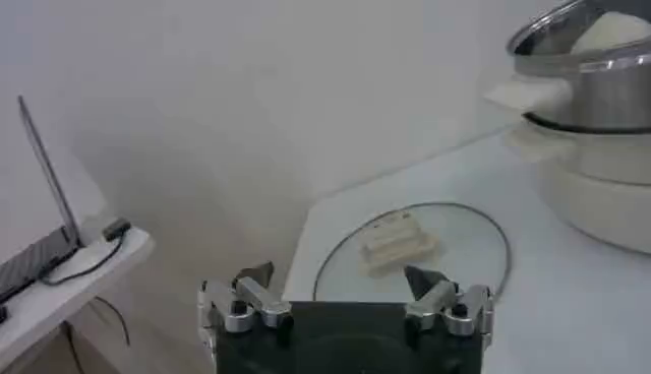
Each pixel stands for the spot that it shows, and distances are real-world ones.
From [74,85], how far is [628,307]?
1.03 metres

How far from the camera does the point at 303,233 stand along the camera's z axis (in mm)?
719

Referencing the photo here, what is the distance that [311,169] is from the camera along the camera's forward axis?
78.6 cm

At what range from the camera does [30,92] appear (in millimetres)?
790

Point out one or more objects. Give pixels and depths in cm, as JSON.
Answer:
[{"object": "lid", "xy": [478, 229], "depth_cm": 48.5}, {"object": "table", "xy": [570, 305], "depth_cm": 33.5}]

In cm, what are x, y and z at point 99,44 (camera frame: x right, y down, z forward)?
(-47.9, -30.6, 71.2)

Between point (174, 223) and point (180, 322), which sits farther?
point (180, 322)

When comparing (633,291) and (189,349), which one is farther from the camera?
(189,349)

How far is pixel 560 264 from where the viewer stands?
1.232 ft

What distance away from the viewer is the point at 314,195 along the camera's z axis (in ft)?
2.69

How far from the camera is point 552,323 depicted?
1.077 ft

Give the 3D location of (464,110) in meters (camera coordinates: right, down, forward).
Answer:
(0.284, -0.155, 0.674)

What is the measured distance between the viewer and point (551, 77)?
296 mm

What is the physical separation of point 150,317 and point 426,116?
43.75 inches

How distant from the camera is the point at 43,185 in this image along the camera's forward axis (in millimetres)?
919

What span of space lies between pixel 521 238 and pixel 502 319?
0.13 metres

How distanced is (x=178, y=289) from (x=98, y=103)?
0.59 metres

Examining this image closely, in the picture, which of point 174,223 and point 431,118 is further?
point 174,223
